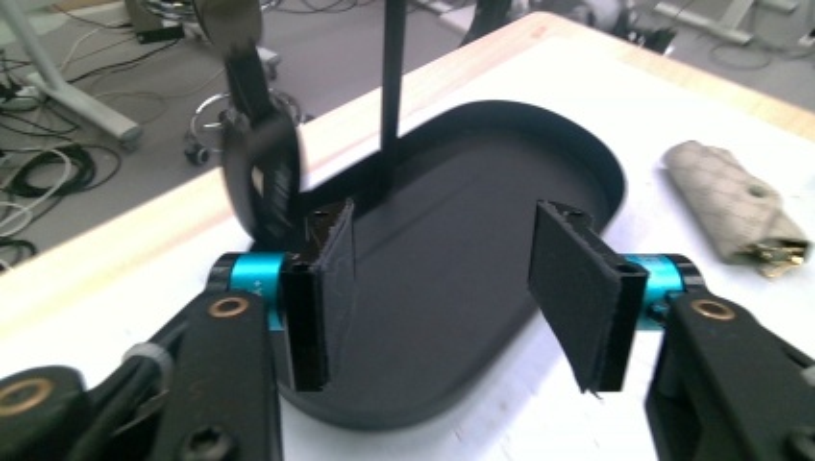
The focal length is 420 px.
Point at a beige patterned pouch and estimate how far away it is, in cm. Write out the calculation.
Position in the image: (731, 204)
Endpoints: (693, 140), (780, 274)
Span in pixels = √((780 - 693)² + (274 - 140)²) = 160 px
Real span ≈ 11.7 cm
Depth = focal length · real span / span in pixels = 420 · 11.7 / 160 = 30.7 cm
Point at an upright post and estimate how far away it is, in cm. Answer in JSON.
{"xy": [391, 87], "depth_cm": 24.7}
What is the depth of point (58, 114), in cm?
131.5
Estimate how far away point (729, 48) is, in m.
1.966
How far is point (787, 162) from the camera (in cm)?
38.1
